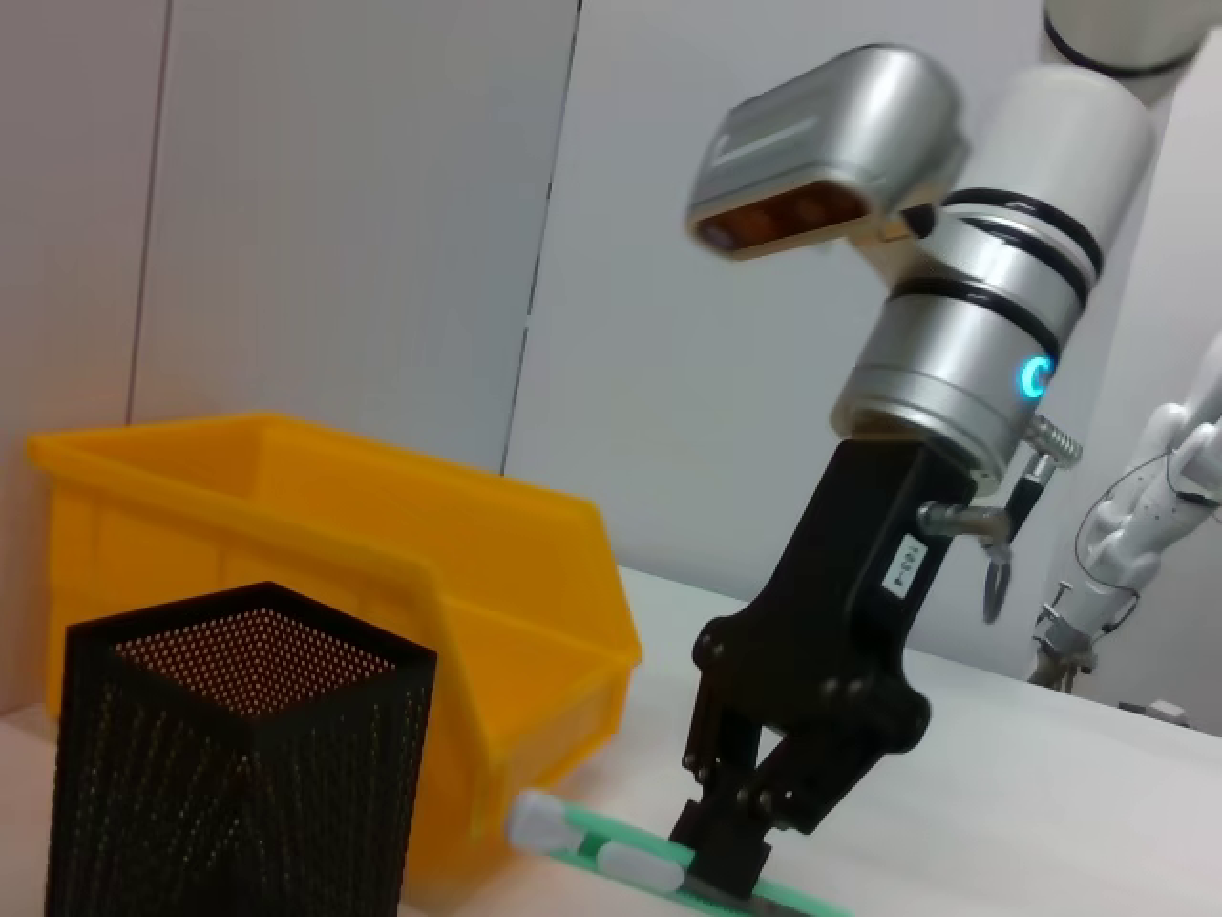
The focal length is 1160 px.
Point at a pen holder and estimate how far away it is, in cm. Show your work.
Position in the image: (239, 784)
Endpoints: (58, 742), (418, 768)
Apparent span = √((418 − 58)² + (768 − 742)²) = 361 px
Real span ≈ 9.6 cm
Distance = focal length × real span / apparent span = 1160 × 9.6 / 361 = 30.8 cm
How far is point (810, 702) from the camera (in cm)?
34.7
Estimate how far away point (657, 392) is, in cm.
87.6
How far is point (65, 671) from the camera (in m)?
0.314
